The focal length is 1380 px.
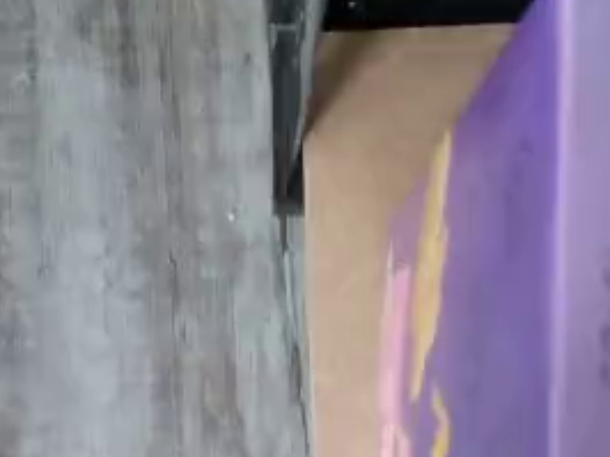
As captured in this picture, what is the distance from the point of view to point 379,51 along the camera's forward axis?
319mm

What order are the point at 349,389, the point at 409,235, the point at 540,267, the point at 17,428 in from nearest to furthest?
the point at 540,267 < the point at 409,235 < the point at 349,389 < the point at 17,428

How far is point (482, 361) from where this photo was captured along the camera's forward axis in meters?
0.142

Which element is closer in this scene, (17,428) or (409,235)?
(409,235)

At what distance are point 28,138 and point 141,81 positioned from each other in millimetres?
36

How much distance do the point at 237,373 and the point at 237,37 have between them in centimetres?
9.5

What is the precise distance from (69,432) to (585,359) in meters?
0.286

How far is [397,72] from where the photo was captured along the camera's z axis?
1.043 ft

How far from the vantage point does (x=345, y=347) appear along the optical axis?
0.311m

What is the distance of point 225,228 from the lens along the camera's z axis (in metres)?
0.388

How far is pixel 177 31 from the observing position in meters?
0.395

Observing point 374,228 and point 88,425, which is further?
point 88,425

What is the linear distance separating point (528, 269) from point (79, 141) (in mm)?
282

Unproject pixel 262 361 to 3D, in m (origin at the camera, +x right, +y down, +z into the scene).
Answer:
(-0.012, 0.037, 0.383)

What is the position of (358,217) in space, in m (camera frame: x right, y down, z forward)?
(0.012, -0.003, 0.314)

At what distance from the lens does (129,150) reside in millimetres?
389

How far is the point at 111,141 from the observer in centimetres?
38.9

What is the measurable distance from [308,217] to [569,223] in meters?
0.207

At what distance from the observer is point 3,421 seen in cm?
37.7

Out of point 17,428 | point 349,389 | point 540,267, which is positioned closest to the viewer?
point 540,267

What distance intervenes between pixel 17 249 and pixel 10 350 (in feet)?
0.093

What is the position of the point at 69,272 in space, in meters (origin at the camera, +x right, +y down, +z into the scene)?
(-0.066, 0.012, 0.383)
